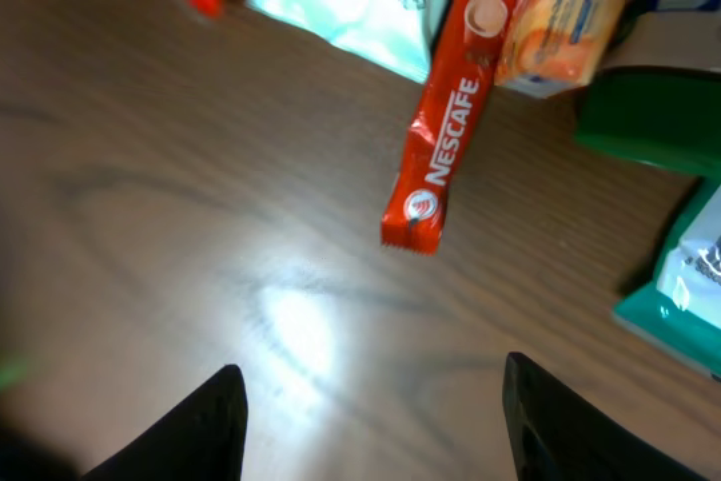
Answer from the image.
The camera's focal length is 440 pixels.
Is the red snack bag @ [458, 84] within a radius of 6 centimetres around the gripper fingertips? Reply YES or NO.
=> NO
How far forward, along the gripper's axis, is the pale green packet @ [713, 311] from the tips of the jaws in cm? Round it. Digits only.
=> 9
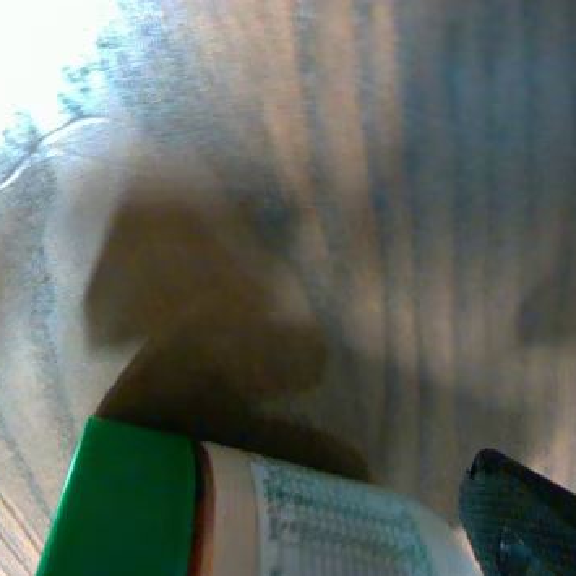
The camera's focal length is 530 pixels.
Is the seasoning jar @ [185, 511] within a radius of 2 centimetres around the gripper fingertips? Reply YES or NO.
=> YES
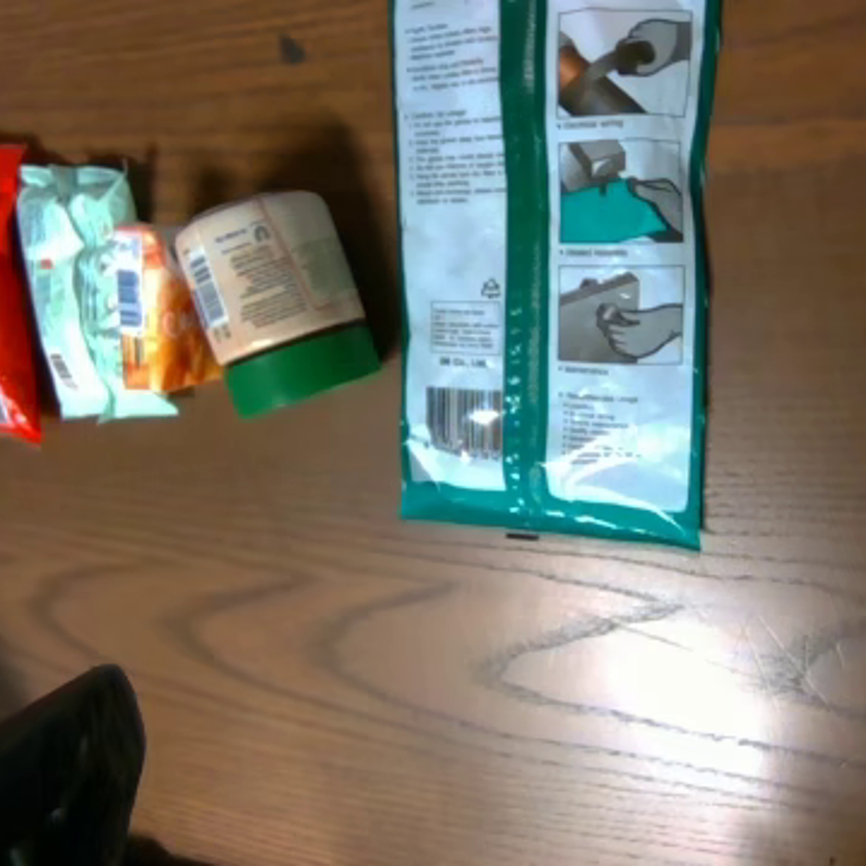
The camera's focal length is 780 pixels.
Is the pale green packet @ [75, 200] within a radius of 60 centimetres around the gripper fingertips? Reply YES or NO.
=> YES
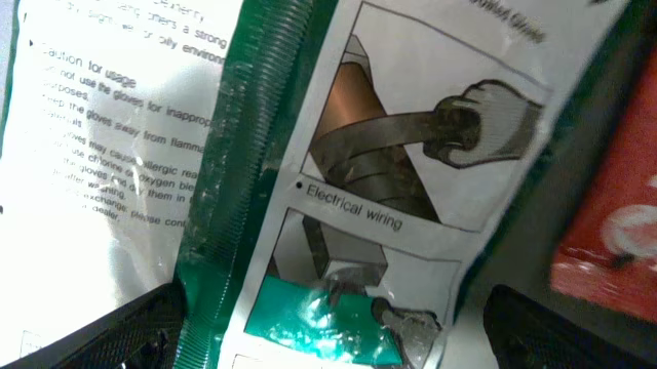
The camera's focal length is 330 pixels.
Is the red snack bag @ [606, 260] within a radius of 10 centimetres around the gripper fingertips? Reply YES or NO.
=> YES
